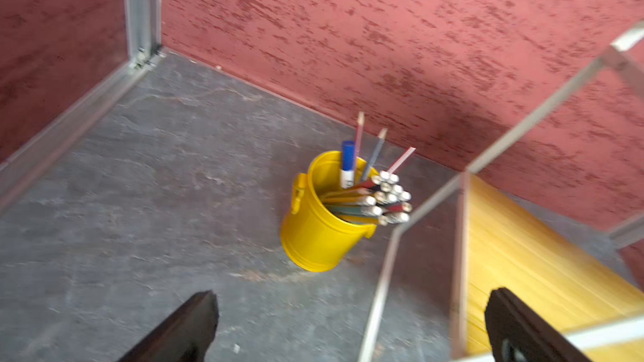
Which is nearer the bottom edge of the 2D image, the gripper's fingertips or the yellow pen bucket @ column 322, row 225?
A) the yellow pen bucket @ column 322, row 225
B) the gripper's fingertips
B)
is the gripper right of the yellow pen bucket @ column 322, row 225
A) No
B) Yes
B)
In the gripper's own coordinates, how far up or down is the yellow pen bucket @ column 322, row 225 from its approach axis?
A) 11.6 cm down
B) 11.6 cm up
A)
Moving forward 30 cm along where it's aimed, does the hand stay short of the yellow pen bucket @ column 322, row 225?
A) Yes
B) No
B)
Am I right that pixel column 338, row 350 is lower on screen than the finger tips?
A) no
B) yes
B)
